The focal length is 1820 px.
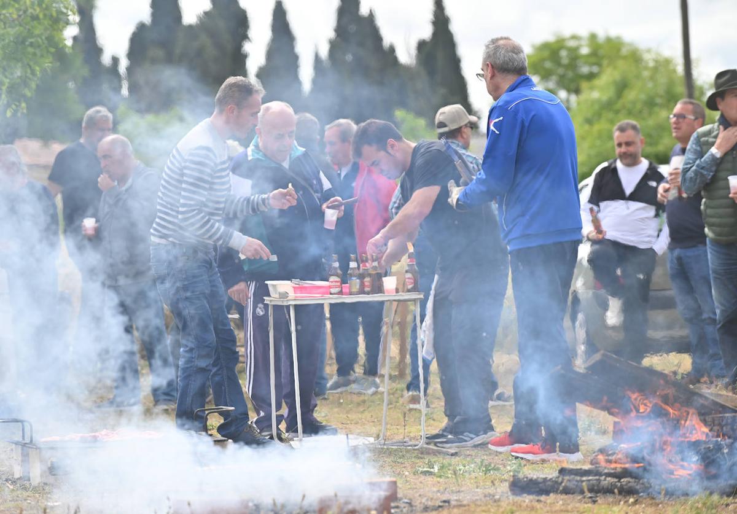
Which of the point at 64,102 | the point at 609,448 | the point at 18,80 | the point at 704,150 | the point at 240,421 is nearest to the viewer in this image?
the point at 609,448

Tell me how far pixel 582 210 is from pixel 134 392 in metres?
4.56

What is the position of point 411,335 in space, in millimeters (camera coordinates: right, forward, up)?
(461, 19359, -838)

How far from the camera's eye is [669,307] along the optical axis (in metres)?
17.6

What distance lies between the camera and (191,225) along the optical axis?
1117 centimetres

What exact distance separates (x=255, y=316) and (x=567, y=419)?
2.80 m

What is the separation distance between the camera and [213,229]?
36.9ft

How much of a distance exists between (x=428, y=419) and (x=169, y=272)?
13.6 ft

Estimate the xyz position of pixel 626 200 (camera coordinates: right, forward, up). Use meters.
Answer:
(2.39, 16.86, 0.52)

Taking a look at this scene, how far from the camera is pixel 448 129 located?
12.8 m

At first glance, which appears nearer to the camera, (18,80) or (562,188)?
(562,188)

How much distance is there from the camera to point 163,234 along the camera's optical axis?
1137 cm

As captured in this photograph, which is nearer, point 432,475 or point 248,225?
point 432,475

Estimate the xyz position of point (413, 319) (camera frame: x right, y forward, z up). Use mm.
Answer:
(459, 18734, -646)

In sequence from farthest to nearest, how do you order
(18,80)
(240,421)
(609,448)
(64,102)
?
(64,102)
(18,80)
(240,421)
(609,448)

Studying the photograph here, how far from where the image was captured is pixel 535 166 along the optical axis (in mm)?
10578

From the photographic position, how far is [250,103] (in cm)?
1161

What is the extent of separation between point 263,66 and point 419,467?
1099 inches

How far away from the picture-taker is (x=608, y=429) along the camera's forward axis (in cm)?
1312

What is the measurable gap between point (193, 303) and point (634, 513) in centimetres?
394

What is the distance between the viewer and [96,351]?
58.5 ft

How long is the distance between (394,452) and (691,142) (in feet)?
13.5

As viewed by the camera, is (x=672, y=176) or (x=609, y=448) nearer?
(x=609, y=448)
